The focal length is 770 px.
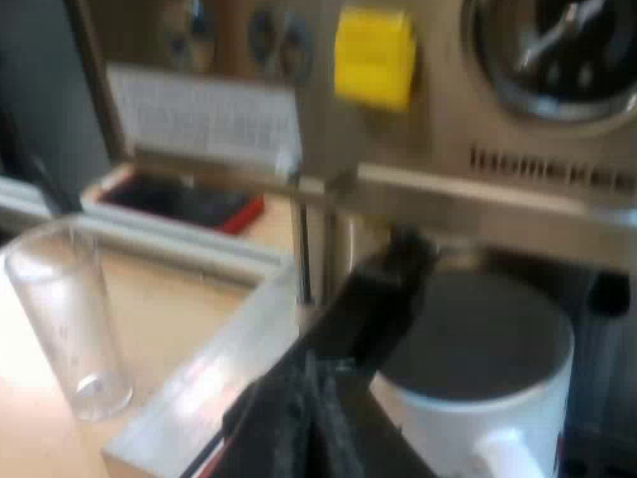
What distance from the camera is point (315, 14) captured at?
0.196 m

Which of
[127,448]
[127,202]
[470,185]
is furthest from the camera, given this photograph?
[127,202]

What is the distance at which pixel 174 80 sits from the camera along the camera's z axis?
227 mm

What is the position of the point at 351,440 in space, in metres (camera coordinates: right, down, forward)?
(0.004, 0.023, 0.086)

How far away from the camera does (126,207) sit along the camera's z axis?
0.668 metres

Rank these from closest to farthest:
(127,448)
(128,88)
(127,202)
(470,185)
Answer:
1. (470,185)
2. (128,88)
3. (127,448)
4. (127,202)

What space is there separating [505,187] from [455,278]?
11.8 cm

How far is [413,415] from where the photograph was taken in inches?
10.39

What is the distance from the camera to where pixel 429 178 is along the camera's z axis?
0.206m

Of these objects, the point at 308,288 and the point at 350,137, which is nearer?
the point at 350,137

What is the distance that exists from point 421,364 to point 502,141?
0.107 meters

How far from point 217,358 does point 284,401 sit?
1.164 feet

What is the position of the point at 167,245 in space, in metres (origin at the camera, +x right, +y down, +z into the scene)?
(-0.116, 0.005, 0.592)

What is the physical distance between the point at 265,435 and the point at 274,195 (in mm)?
152

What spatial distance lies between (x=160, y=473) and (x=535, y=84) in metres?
0.279

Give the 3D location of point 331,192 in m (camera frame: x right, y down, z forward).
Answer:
(0.004, -0.013, 0.223)

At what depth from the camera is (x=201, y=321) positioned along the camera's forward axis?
54.8 centimetres

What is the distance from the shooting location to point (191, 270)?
592 mm

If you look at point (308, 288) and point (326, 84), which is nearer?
point (326, 84)

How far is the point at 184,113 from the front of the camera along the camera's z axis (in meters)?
0.232

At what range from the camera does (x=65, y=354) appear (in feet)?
1.473

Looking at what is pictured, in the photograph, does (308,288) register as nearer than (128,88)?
No

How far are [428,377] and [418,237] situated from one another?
0.161ft
